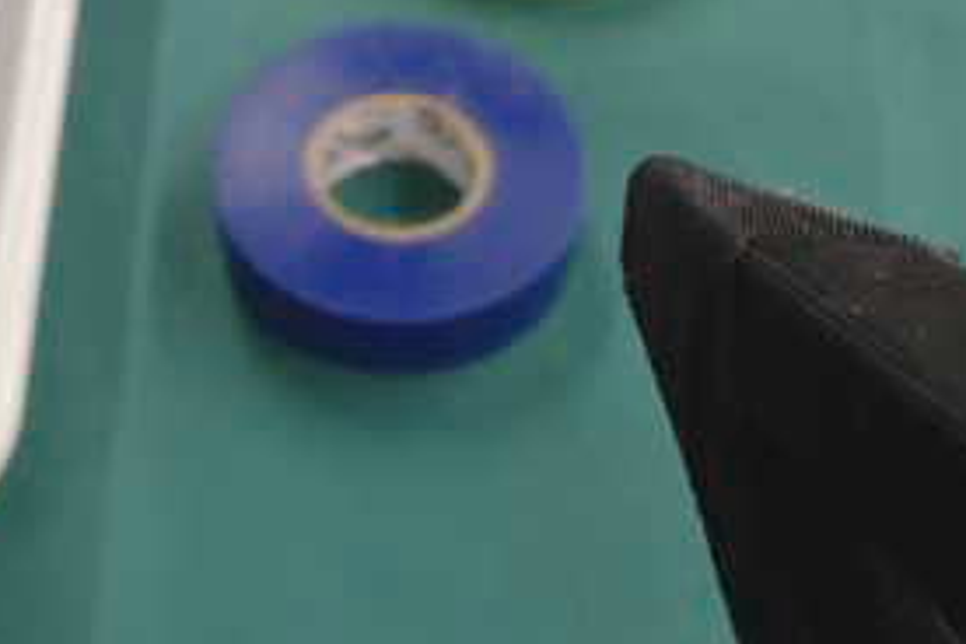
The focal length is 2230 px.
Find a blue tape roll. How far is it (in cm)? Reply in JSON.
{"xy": [376, 292], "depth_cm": 42.7}
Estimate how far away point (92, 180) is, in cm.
46.9
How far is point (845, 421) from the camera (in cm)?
12.2
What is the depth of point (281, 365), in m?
0.44
